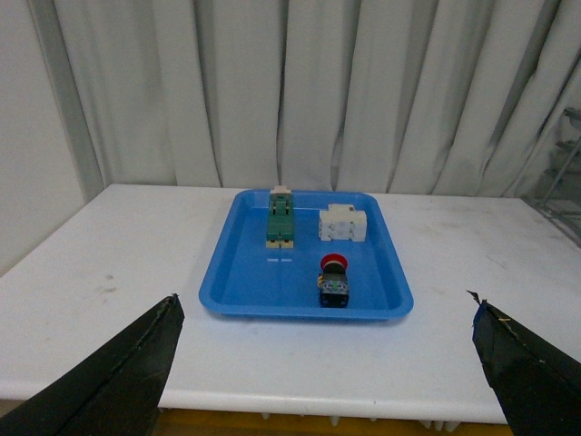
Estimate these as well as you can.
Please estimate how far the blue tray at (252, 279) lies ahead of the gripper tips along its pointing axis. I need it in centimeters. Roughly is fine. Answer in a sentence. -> Depth-wise, along the approach, the blue tray lies in front of the fingers by 33 cm.
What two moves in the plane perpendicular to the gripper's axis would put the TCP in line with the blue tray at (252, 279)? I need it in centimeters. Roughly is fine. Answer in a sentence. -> In gripper coordinates, pointing the fingers straight at the blue tray at (252, 279) calls for a shift of 6 cm to the left and 25 cm down.
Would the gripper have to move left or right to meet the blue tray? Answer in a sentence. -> Relative to the end effector, the blue tray falls on the left.
